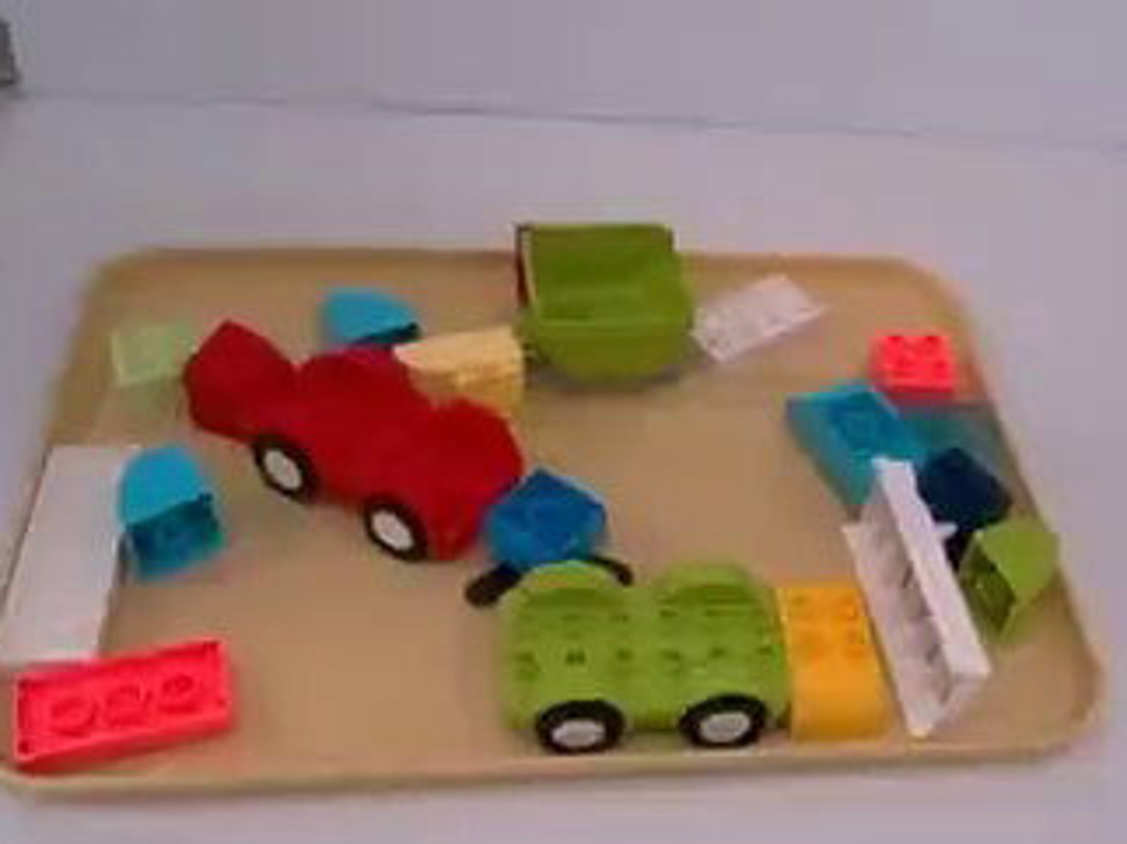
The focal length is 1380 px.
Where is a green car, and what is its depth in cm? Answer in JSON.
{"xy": [680, 656], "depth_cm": 45.7}
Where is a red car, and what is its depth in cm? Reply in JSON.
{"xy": [344, 429], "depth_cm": 49.8}
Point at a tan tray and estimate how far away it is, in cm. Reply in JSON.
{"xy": [362, 656], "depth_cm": 46.9}
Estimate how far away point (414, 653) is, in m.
0.473
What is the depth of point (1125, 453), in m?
0.598
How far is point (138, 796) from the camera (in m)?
0.425
